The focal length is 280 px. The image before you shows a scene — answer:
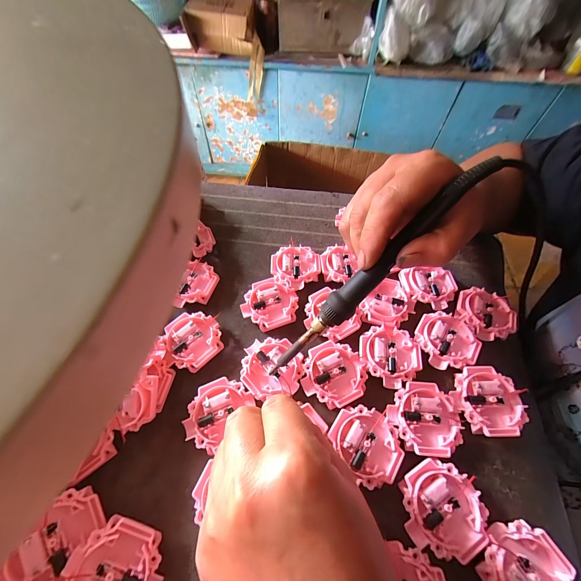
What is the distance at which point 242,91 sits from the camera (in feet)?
3.56

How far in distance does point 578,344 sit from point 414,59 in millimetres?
1188

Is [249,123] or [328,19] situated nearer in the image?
[328,19]

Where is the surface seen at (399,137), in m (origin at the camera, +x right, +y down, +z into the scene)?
(0.474, -0.662, 1.195)

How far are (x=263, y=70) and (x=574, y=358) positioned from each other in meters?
1.24

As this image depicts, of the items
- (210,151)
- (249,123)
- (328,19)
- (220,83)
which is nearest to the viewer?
(328,19)

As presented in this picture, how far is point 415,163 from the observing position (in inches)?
6.87

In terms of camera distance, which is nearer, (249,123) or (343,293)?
(343,293)

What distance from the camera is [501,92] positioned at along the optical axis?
40.18 inches

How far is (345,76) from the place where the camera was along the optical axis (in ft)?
3.40

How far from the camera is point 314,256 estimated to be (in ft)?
0.99

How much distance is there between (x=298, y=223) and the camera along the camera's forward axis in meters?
0.35

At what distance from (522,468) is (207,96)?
1396mm

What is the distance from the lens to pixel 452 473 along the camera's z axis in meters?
0.20

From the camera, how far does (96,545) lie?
17.0 cm

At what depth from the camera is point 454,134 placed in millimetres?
1154

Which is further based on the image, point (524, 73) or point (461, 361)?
point (524, 73)

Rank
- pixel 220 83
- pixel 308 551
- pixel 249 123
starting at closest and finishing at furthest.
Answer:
pixel 308 551
pixel 220 83
pixel 249 123

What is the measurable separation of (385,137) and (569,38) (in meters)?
0.68

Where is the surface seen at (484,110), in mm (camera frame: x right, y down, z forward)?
(759, -702, 1076)

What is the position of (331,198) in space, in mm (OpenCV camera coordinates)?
(55, -125, 372)

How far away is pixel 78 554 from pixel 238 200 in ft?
1.15

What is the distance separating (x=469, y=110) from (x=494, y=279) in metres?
1.14
